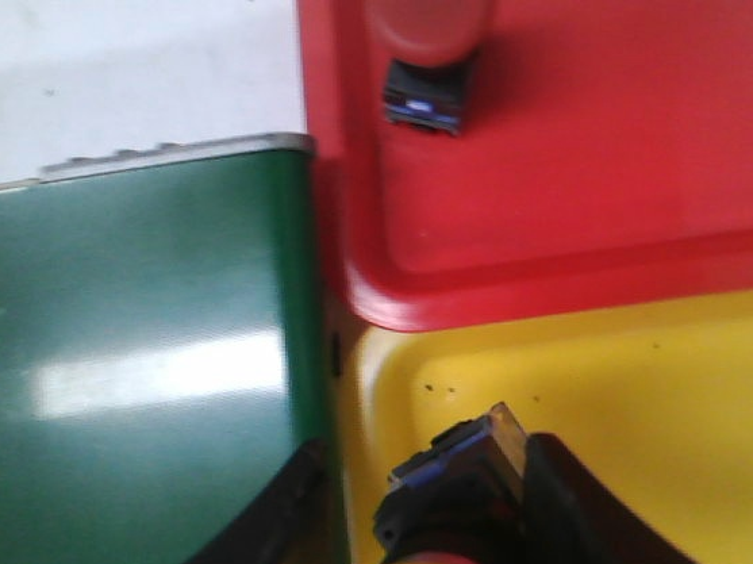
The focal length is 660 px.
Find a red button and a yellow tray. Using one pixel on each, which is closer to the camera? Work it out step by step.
Red button: pixel (423, 33), depth ≈ 19.6 cm
Yellow tray: pixel (713, 409), depth ≈ 26.0 cm
Compare the depths: 19.6 < 26.0
Closer: red button
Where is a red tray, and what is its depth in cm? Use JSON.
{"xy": [652, 149], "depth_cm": 26.6}
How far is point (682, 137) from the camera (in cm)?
26.6
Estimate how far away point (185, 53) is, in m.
0.279
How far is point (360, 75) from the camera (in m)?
0.265
